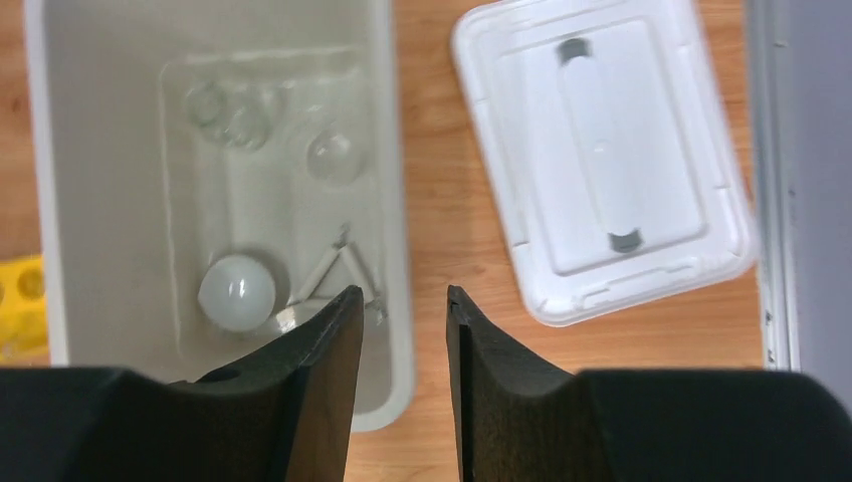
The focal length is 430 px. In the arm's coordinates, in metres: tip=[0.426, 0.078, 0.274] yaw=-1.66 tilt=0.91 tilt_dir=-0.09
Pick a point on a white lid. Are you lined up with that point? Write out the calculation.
White lid: pixel (587, 72)
Spot straight below the gripper: (412, 280)
Gap right in the image ≈ 0.156 m
Gap up in the image ≈ 0.184 m
Image right, in the arm's axes = (cos(yaw), sin(yaw)) = (cos(-1.66), sin(-1.66)) = (-0.089, -0.996)
Image up, in the arm's axes = (-sin(yaw), cos(yaw)) = (0.996, -0.089)
Move = gap right · image right + gap up · image up = 0.156 · (-0.089, -0.996) + 0.184 · (0.996, -0.089) = (0.169, -0.172) m
Target = tip + move = (0.426, 0.078) + (0.169, -0.172) = (0.595, -0.094) m
Length of the move = √(0.169² + (-0.172)²) = 0.241 m
Lined up (within 0.02 m)? 0.241 ≥ 0.02, so no
